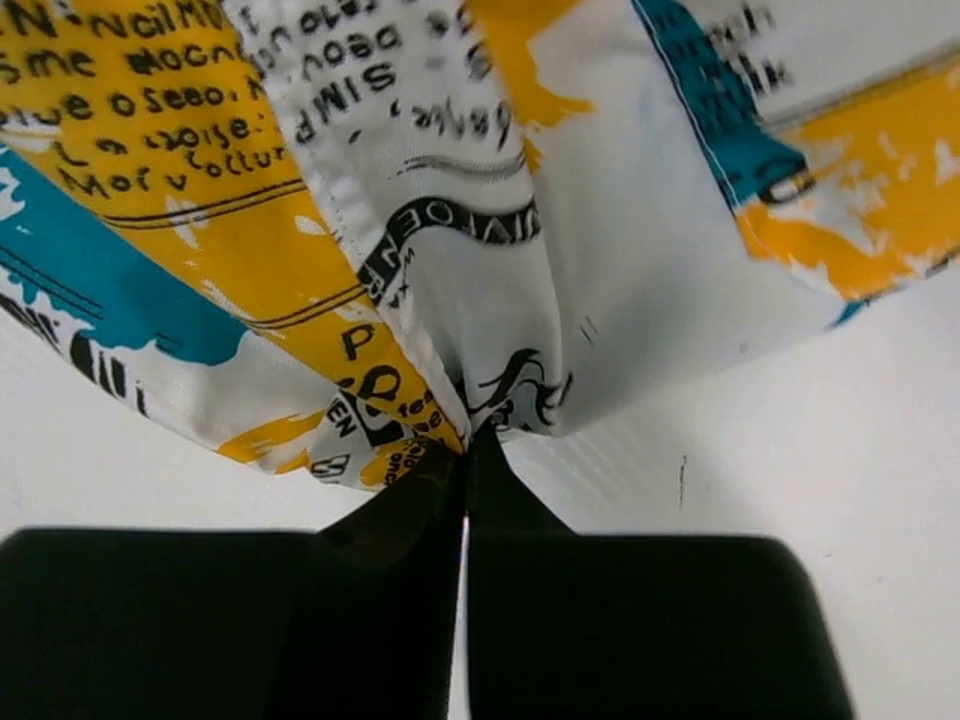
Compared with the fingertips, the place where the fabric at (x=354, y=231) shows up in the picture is higher.
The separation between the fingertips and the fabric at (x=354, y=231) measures 5.7 cm.
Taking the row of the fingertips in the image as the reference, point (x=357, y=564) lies below it.
